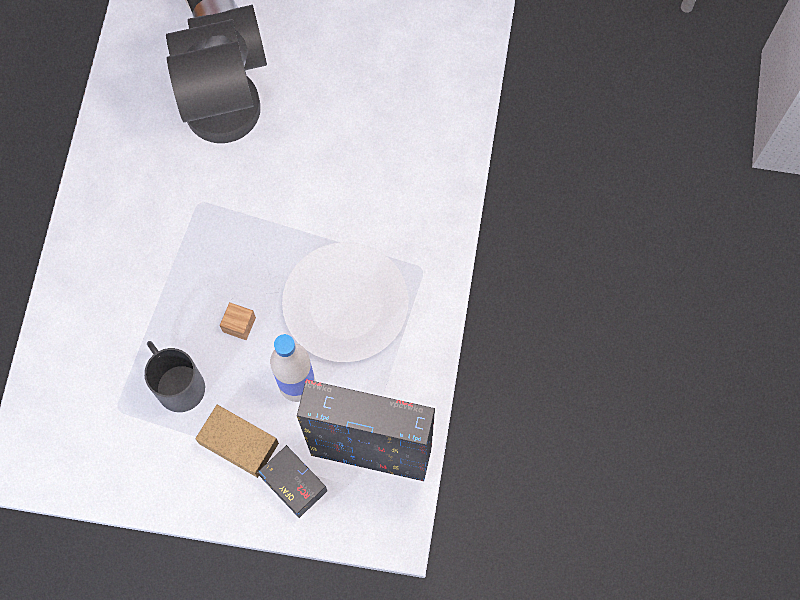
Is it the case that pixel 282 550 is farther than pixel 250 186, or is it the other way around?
pixel 250 186

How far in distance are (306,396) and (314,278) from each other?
1.263 ft

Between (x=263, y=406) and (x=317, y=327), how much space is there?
15.7 centimetres

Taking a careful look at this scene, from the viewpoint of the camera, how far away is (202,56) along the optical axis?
6.195 ft

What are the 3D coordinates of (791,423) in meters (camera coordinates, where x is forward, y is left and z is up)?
(2.671, -0.821, -0.259)

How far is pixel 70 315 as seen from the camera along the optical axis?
2103mm

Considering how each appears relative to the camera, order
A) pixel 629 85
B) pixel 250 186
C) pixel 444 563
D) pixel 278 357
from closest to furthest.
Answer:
pixel 278 357
pixel 250 186
pixel 444 563
pixel 629 85

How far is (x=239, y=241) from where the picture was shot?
214.1 cm

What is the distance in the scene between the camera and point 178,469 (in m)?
2.021

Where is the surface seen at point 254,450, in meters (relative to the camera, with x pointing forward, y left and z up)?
(1.987, 0.227, -0.235)

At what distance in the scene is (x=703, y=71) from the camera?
2.929 m

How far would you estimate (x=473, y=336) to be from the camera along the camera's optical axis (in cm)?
273.4

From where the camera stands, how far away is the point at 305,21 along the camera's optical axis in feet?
7.454

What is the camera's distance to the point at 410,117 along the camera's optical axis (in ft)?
7.256

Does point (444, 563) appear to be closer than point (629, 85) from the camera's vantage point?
Yes

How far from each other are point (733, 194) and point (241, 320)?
50.95 inches

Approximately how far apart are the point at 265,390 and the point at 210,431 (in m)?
0.118
